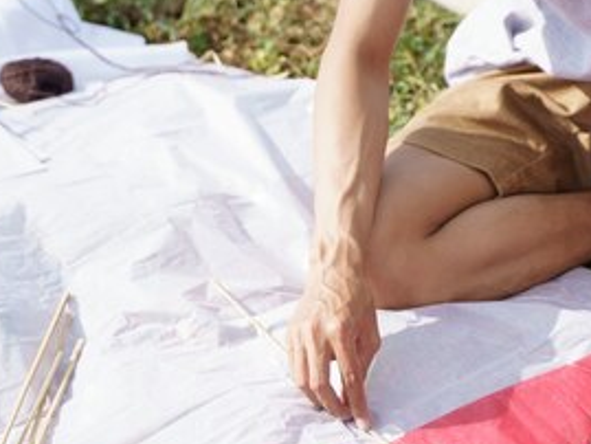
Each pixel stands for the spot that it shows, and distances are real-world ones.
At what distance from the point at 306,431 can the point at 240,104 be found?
39.6 inches

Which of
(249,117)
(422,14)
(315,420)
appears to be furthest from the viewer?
(422,14)

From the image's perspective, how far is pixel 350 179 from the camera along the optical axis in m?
2.39

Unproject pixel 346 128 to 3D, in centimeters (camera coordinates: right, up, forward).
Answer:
(8, 14, 240)

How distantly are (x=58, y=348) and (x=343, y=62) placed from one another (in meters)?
0.63

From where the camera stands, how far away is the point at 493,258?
8.30 ft

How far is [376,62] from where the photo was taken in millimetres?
2414

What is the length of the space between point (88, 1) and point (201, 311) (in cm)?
149

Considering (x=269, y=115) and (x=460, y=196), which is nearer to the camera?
(x=460, y=196)

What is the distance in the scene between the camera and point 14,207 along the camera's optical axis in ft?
9.21

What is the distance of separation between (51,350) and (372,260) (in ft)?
1.72

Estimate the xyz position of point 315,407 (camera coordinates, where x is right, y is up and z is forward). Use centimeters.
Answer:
(3, -27, 229)

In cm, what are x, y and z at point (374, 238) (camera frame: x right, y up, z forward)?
(12, -3, 244)

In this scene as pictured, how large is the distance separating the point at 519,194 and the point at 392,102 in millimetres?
695

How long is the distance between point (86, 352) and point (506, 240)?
701 mm

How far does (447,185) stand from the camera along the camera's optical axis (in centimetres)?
255

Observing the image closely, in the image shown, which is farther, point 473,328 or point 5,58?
point 5,58

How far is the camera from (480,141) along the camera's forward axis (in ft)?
8.54

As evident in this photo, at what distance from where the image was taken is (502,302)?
2.53 meters

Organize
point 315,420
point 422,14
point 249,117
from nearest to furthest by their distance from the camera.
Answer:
point 315,420 → point 249,117 → point 422,14

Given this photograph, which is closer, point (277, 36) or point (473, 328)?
point (473, 328)

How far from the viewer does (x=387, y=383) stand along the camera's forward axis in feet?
7.66

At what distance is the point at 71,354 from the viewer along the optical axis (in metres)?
2.46
